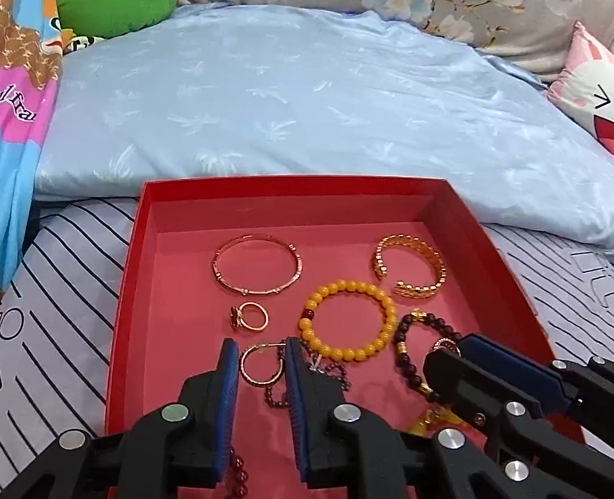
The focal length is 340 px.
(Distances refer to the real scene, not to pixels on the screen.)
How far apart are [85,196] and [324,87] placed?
31.0 centimetres

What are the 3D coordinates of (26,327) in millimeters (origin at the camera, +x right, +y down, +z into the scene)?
(-189, 53, 170)

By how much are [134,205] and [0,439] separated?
214 mm

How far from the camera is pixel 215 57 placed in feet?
1.476

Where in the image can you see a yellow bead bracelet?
[347,320]

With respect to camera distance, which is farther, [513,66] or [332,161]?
[513,66]

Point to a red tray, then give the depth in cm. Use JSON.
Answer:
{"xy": [460, 209], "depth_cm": 25.4}

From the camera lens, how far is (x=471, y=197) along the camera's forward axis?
0.291 meters

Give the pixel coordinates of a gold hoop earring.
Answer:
(260, 363)

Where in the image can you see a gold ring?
[250,318]

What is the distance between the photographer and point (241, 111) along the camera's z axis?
0.325m

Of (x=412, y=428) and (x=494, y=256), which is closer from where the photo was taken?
(x=412, y=428)

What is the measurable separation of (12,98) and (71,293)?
26.7cm

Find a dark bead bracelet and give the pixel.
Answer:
[402, 355]

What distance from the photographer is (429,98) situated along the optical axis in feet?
1.487

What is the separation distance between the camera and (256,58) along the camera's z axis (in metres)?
0.465

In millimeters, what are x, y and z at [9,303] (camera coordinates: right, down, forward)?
(-217, 39, 179)

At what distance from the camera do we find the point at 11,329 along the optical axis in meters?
0.165

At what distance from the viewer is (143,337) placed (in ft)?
0.594

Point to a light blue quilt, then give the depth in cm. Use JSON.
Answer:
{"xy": [288, 98], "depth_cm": 36.4}

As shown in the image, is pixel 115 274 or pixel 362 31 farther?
pixel 362 31

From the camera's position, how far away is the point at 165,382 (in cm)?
17.1

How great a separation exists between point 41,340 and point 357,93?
1.401ft
